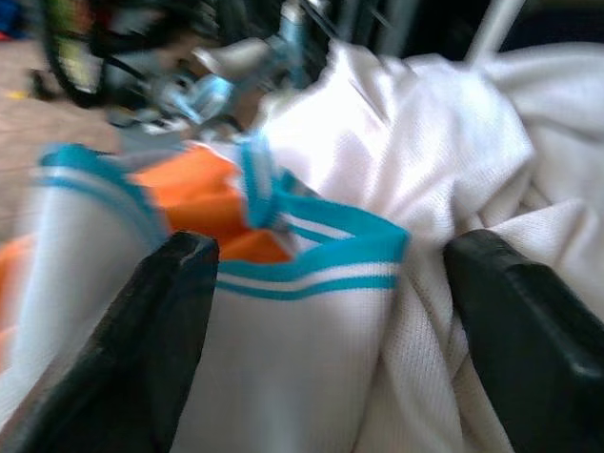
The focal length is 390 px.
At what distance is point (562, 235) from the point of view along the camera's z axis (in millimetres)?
97

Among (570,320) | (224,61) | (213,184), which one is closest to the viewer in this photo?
(570,320)

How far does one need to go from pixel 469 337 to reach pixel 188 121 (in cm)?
122.5

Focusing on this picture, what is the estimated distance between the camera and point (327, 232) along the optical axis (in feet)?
0.356

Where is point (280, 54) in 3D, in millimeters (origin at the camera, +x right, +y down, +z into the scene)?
(-59, -470, 1063)

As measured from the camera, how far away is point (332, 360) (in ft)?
0.279

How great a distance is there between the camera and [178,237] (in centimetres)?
8.6

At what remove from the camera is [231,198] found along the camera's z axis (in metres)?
0.142

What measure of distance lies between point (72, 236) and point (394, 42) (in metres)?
0.955

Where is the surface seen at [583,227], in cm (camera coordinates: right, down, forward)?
(7.1, 0.0, 9.9)

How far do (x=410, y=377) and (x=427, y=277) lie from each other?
0.082ft

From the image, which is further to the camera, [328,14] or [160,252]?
[328,14]

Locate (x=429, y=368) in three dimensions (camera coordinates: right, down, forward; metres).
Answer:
(0.027, 0.030, 0.082)

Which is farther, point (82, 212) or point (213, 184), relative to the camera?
point (213, 184)

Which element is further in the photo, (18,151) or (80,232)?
(18,151)

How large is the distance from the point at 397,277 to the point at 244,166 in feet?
0.271

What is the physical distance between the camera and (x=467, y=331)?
89 mm

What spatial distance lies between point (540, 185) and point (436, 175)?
0.101 feet

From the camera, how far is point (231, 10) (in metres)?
1.094

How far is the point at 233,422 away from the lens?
0.082 m

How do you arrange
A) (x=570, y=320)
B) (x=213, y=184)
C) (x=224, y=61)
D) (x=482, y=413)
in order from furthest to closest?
(x=224, y=61)
(x=213, y=184)
(x=482, y=413)
(x=570, y=320)

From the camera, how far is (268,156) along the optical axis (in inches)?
5.90

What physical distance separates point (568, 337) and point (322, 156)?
9.0 cm
